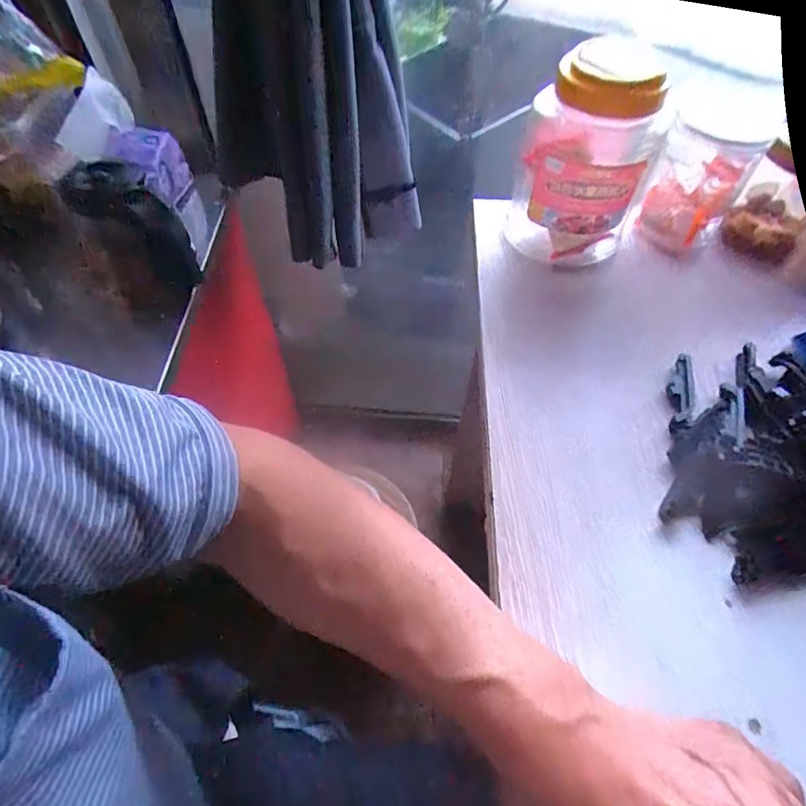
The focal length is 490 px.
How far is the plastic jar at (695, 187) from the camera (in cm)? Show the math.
Opposite edges: (720, 137), (672, 255)
Physical span ≈ 12.1 cm
Span in the image = √((720 - 672)² + (255 - 137)²) = 127 px
Depth = focal length · physical span / span in the image = 490 · 12.1 / 127 = 46.7 cm
